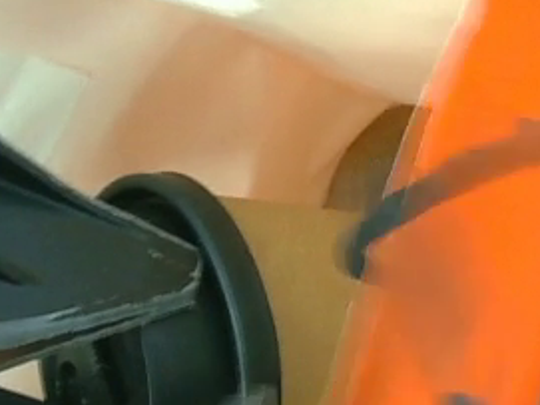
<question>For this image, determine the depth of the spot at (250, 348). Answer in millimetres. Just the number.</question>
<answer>155</answer>
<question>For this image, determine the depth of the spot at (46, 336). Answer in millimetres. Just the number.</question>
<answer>136</answer>
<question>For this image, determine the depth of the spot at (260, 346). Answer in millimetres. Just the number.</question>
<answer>156</answer>
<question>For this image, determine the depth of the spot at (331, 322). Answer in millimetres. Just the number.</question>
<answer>164</answer>
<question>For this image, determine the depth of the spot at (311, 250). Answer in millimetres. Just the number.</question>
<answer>171</answer>
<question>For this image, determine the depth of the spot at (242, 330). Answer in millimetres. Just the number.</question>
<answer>156</answer>
